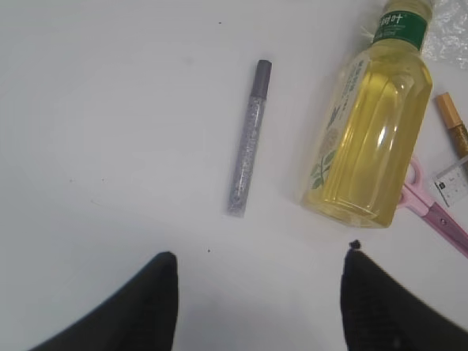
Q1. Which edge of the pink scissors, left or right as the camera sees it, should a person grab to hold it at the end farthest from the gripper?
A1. right

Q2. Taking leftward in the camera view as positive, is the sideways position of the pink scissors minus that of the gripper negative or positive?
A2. negative

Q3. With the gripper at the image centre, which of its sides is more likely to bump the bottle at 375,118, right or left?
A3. right

